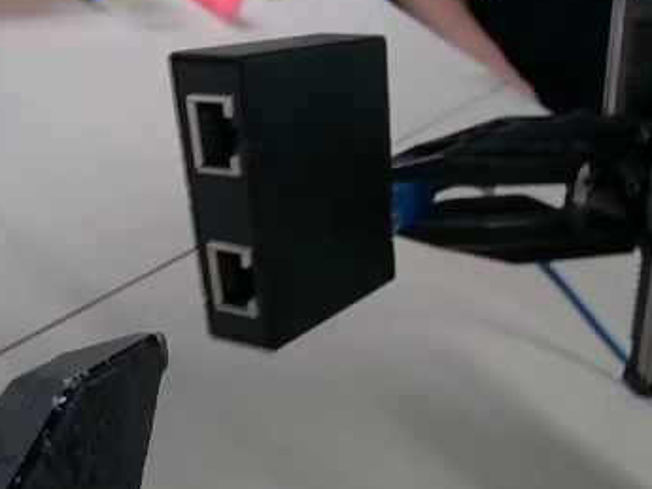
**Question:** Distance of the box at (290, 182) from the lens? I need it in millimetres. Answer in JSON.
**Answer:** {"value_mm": 141}

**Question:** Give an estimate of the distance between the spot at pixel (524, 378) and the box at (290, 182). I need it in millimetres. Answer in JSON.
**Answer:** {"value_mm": 213}

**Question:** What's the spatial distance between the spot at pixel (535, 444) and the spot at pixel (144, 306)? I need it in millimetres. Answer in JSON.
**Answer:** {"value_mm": 159}

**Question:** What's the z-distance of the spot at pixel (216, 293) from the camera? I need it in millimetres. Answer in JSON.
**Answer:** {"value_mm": 146}

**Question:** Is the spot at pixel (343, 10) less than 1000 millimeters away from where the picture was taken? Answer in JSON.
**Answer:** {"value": true}

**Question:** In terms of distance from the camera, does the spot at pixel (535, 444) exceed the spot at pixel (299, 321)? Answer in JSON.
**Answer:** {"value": true}

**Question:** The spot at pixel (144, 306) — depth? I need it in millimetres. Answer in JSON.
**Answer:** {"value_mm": 257}

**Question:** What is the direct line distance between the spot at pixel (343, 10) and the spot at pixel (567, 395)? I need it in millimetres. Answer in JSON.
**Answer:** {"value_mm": 427}

